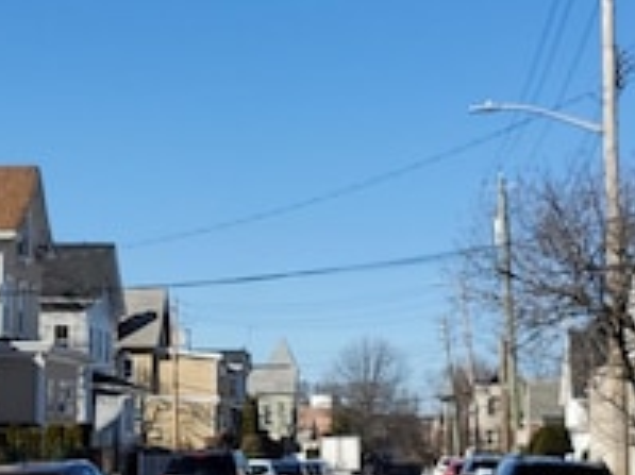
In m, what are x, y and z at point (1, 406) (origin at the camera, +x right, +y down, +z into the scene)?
(-9.37, 5.01, 47.69)

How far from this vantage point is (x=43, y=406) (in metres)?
47.4

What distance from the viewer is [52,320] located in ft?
215

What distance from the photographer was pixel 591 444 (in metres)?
56.5

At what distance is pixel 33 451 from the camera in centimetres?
3796

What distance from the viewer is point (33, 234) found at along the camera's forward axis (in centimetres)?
5828

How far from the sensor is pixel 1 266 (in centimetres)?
5405

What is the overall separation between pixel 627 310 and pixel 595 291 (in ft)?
2.65

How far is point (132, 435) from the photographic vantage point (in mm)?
66644

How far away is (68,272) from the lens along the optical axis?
71853 millimetres

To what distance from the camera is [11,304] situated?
54.6 m

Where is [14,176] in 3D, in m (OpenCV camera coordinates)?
(-10.73, -2.14, 57.29)

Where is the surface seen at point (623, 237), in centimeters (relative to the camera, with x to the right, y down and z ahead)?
(502, 1, 2706)

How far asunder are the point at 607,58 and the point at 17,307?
99.2 ft
